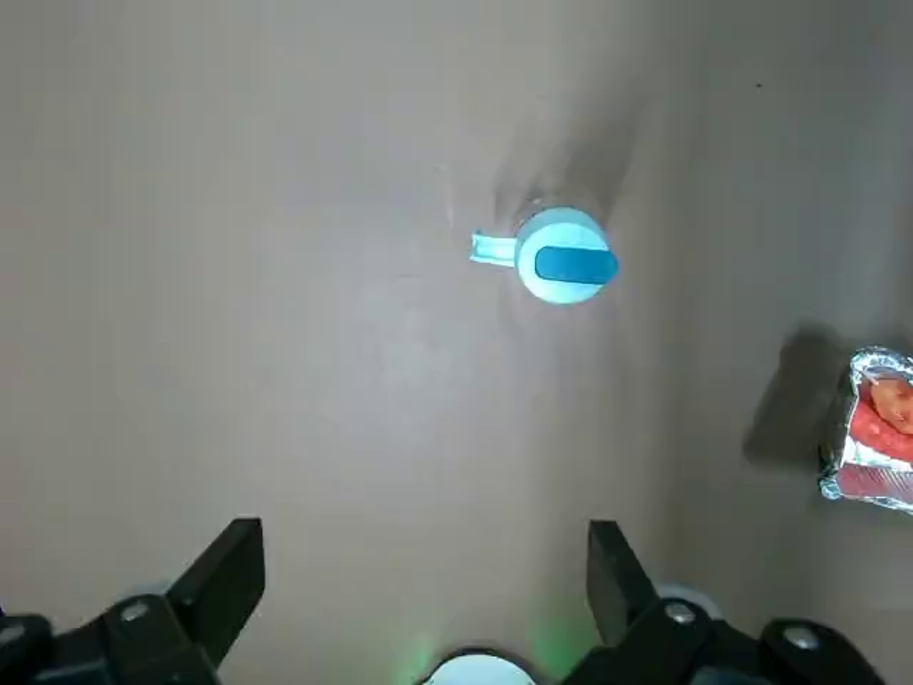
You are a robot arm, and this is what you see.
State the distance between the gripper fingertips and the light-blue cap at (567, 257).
9 in from the fingertips.

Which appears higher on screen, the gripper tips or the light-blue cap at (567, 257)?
In the photo, the light-blue cap at (567, 257) appears higher than the gripper tips.

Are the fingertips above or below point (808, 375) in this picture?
The fingertips appear below point (808, 375) in the picture.

